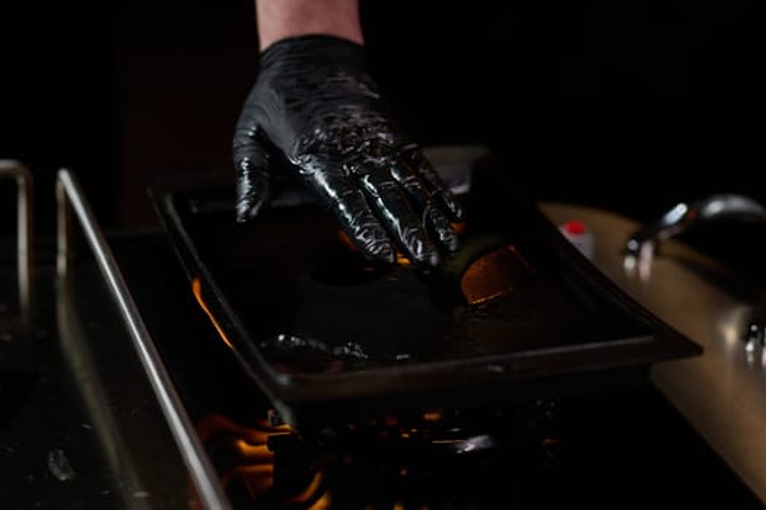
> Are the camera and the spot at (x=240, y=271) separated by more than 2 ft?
Yes
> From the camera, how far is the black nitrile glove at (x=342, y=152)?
About 4.2 ft
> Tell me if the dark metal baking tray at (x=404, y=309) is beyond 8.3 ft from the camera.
No
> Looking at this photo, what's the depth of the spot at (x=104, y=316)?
About 4.4 ft
